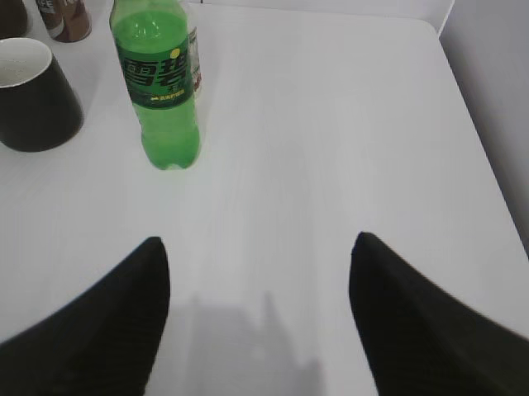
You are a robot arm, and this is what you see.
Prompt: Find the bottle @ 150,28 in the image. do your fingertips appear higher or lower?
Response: Lower.

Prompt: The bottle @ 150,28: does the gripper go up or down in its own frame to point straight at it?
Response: Up.

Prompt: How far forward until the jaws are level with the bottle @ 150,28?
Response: About 19.3 centimeters.

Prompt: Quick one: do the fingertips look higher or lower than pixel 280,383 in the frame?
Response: Higher.

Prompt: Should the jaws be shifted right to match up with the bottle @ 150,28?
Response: No.

